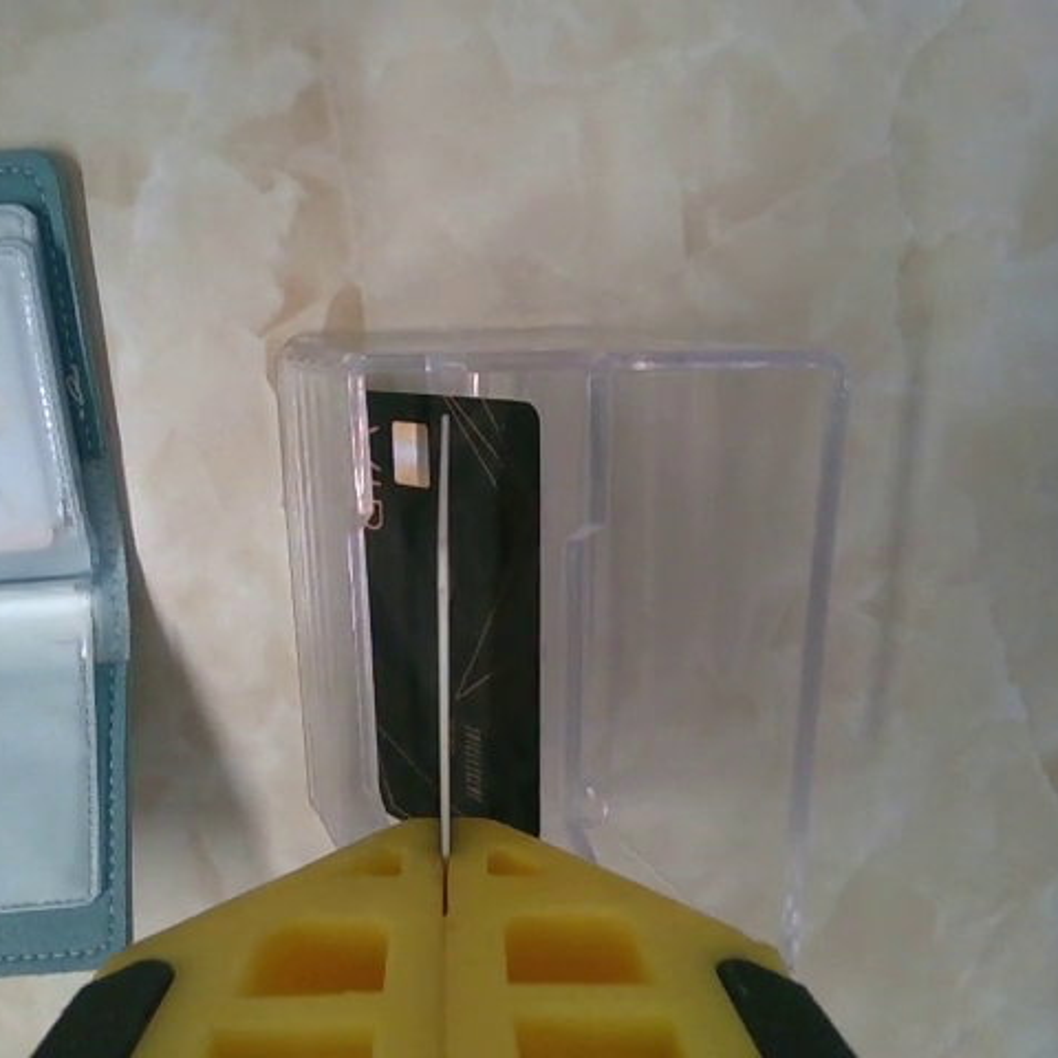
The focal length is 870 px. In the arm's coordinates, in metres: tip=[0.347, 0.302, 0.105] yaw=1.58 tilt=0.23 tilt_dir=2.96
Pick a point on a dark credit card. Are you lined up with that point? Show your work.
Dark credit card: at (499, 618)
Going straight down, the gripper lands at: (424, 607)
Error right in the image ≈ 0.010 m
Error up in the image ≈ 0.014 m
Image right, in the arm's axes = (cos(yaw), sin(yaw)) = (cos(1.58), sin(1.58)) = (-0.009, 1.000)
Image up, in the arm's axes = (-sin(yaw), cos(yaw)) = (-1.000, -0.009)
Move = error right × image right + error up × image up = 0.010 × (-0.009, 1.000) + 0.014 × (-1.000, -0.009) = (-0.014, 0.010) m
New position = tip + move = (0.347, 0.302) + (-0.014, 0.010) = (0.333, 0.312) m
Distance to move = √((-0.014)² + 0.010²) = 0.017 m
Lined up (within 0.02 m)? 0.017 < 0.02, so yes
